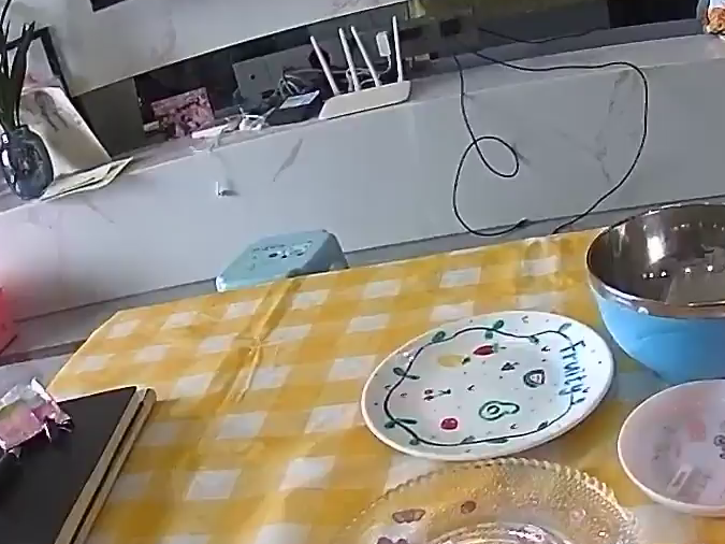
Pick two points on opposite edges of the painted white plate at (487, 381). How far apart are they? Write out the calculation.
Actual size ≈ 14.9 cm
Edge pixels: (362, 416), (613, 360)
Size in pixels = √((613 − 362)² + (416 − 360)²) = 257 px
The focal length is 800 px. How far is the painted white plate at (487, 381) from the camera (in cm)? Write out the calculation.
Distance from the camera = focal length × actual size / size in pixels = 800 × 14.9 / 257 = 46.4 cm
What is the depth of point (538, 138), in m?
1.587
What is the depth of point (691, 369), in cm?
40.4
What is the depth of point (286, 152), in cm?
167.0
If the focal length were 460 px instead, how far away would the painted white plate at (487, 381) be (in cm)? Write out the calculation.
Distance from the camera = focal length × actual size / size in pixels = 460 × 14.9 / 257 = 26.7 cm
